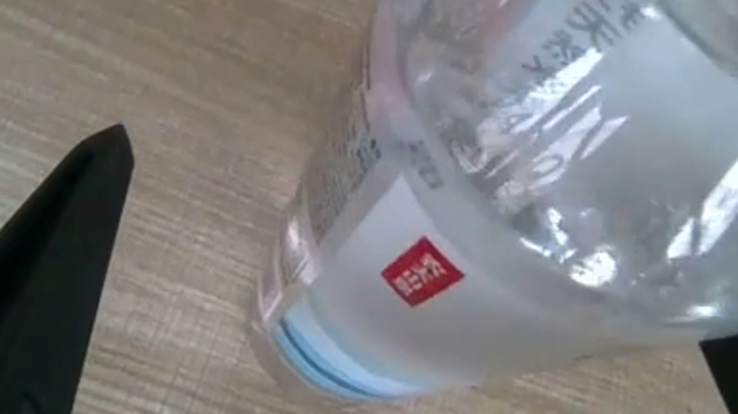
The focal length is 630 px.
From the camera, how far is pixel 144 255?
0.201 m

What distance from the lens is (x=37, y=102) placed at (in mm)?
208

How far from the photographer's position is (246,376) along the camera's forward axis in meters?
0.198

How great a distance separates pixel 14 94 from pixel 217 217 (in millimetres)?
82

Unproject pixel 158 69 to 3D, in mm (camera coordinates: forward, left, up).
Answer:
(224, 77, 50)

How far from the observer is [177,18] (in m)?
0.232

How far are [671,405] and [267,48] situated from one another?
0.650ft

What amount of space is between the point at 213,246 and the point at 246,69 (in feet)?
0.228

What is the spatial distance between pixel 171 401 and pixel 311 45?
5.47 inches

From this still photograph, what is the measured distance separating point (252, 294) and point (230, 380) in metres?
0.028

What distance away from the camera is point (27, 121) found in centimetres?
20.5

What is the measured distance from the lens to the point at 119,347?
190mm

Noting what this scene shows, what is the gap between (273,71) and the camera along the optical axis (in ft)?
0.772

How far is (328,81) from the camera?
24.0cm

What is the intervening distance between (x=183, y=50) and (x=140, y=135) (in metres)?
0.038

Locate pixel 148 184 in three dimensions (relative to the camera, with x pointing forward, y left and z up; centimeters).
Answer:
(20.9, 7.5, 0.8)

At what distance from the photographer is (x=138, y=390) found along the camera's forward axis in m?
0.187

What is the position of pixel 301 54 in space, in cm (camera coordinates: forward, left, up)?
(24.0, 2.6, 5.9)
